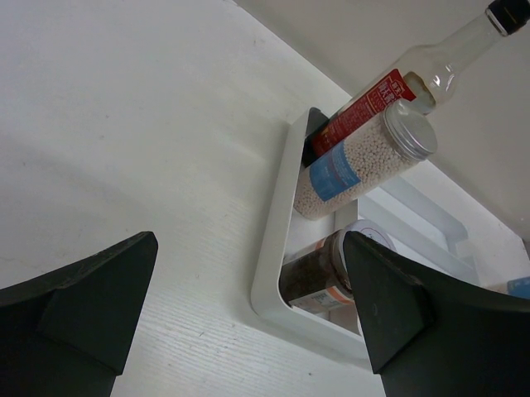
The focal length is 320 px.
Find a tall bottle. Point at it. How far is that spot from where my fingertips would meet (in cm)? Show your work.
Where the fingertips would meet: pixel (248, 239), depth: about 14.9 cm
Tall bottle: pixel (424, 76), depth: about 29.7 cm
Forward = object depth - fingertip depth = 29.7 - 14.9 = 14.8 cm
Right of the fingertips: about 15.8 cm
Down from the fingertips: about -13.4 cm
Total distance = sqrt(forward^2 + right^2 + down^2) = sqrt(14.8^2 + 15.8^2 + (-13.4)^2) = 25.5 cm
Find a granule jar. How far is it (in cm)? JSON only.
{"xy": [396, 140], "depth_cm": 26.9}
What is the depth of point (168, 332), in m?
0.237
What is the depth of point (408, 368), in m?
0.084
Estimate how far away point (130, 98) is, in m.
0.310
